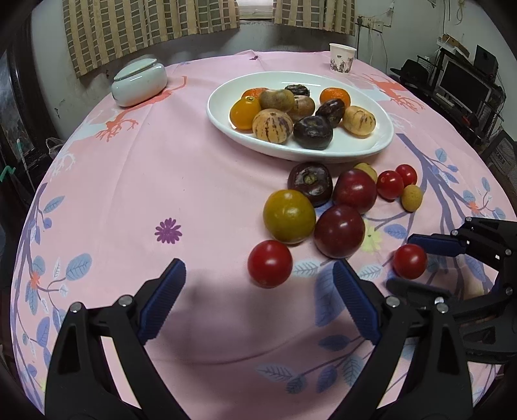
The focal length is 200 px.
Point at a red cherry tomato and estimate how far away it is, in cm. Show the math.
Location: (270, 261)
Edges: (254, 280), (286, 247)
Size in the image = sqrt((286 - 254)^2 + (280 - 247)^2) = 46 px
Real size ≈ 3.0 cm
Distance from the camera = focal length * real size / size in the image = 200 * 3.0 / 46 = 13.0 cm
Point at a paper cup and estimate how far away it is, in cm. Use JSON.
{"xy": [342, 54], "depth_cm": 35.6}
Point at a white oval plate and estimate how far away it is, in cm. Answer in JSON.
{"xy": [219, 108], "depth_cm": 24.4}
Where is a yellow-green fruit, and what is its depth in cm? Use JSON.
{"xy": [412, 194], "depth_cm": 15.6}
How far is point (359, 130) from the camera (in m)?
0.21
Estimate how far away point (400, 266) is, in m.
0.12
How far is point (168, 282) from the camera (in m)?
0.09
